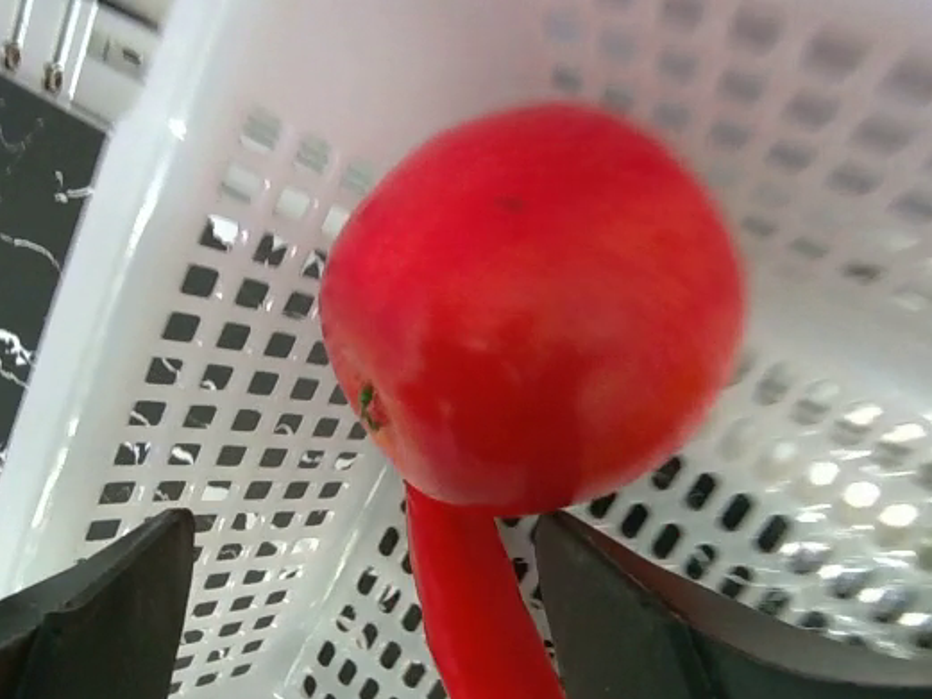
How far does the white basket at pixel [827, 478] sit to either side of the jaws?
Close to 4.3 inches right.

Fingertips to the red chili at pixel [501, 683], what's the distance?
2.0 inches, roughly.

Tell me the along-axis distance from the gripper's tips to the white basket at pixel [827, 478].
Around 0.6 inches to go.

